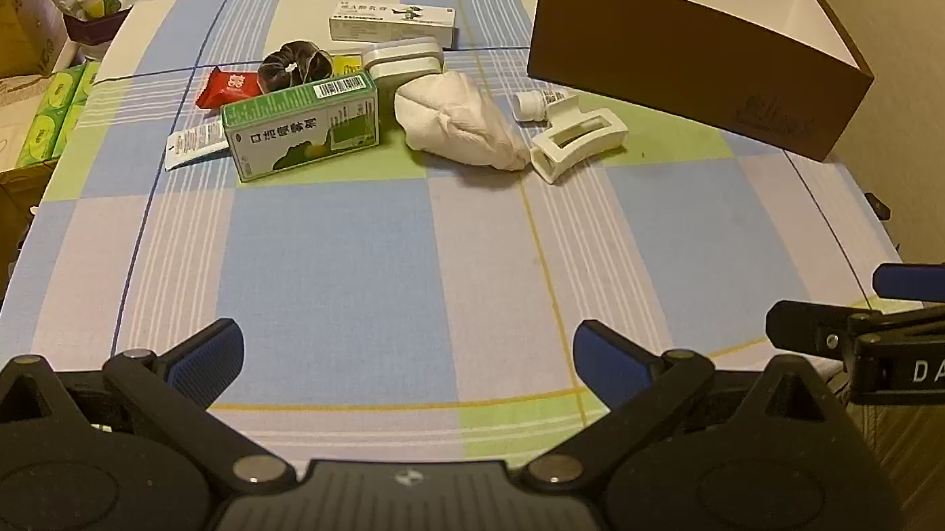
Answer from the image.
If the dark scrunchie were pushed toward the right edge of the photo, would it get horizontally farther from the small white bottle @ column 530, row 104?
no
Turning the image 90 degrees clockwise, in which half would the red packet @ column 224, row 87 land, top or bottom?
top
